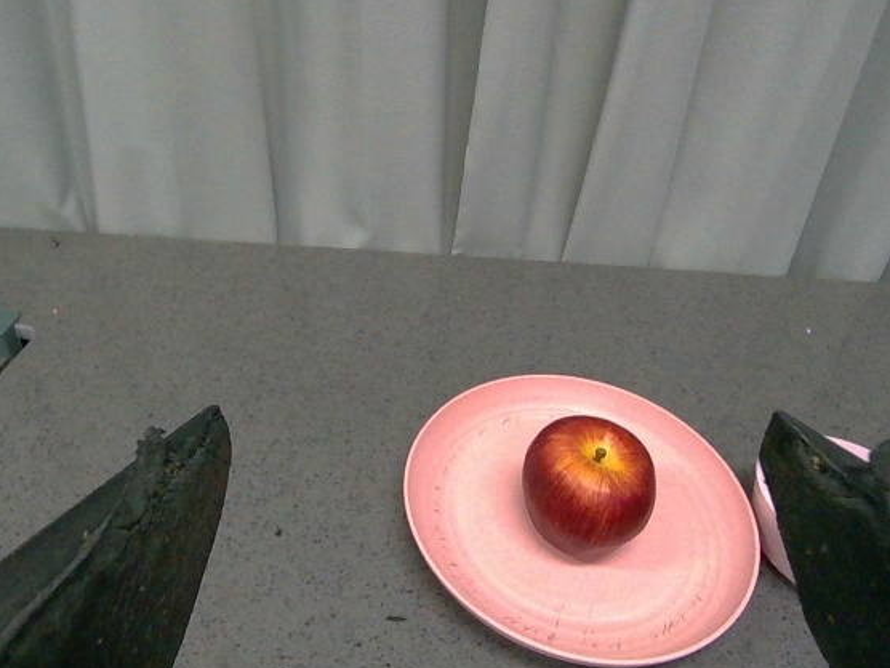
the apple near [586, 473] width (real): 8.0 cm
